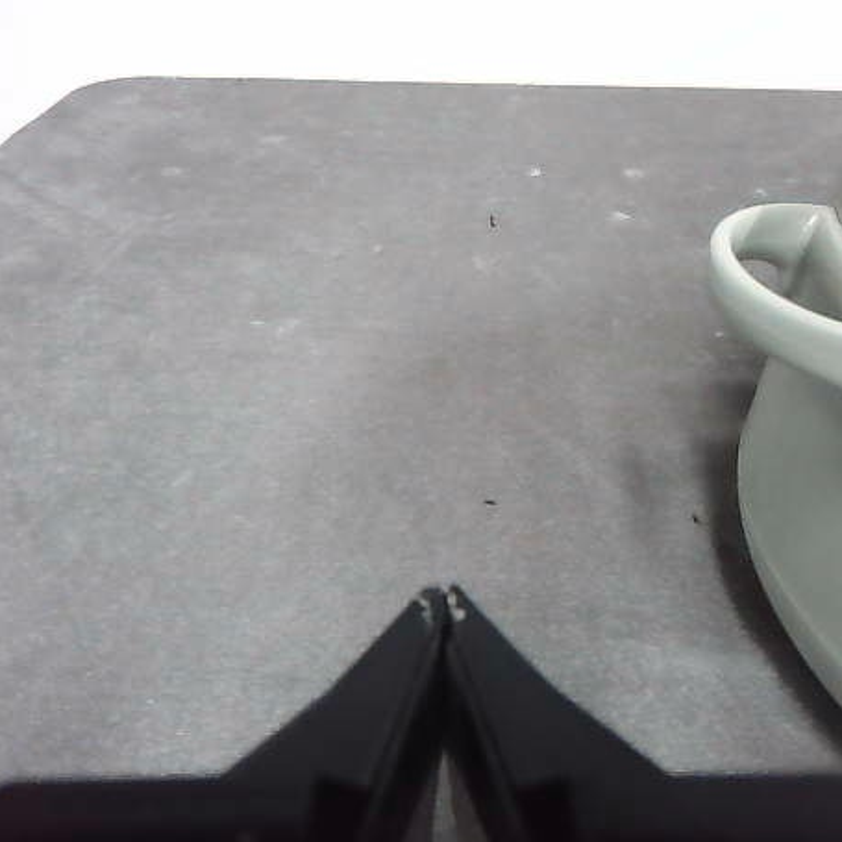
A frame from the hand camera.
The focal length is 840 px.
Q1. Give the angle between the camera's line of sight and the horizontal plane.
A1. 37 degrees

